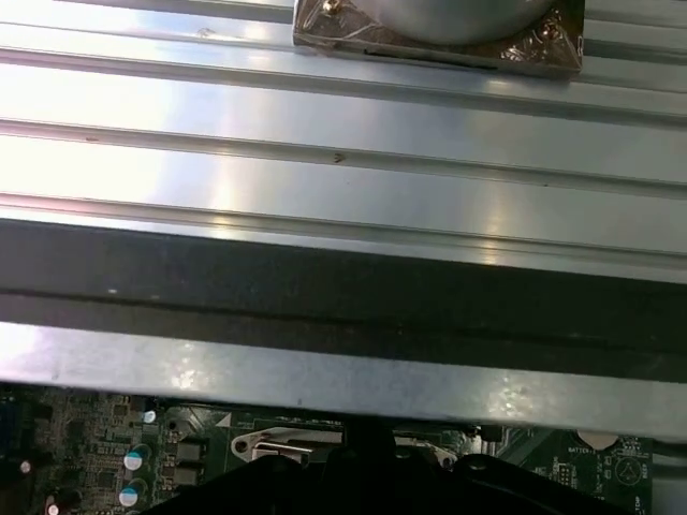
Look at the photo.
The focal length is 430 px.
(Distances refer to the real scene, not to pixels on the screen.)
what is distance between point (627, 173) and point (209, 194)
around 9.1 inches
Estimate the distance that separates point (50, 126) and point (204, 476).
around 7.8 inches
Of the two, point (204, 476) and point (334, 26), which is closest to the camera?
point (204, 476)
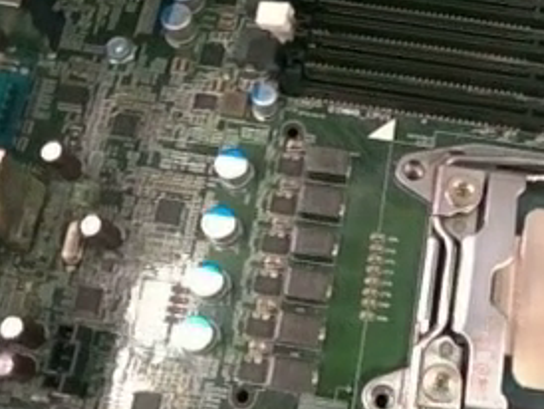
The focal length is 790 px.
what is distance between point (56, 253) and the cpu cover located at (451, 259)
around 3.8 inches
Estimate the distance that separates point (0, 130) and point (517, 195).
around 5.1 inches
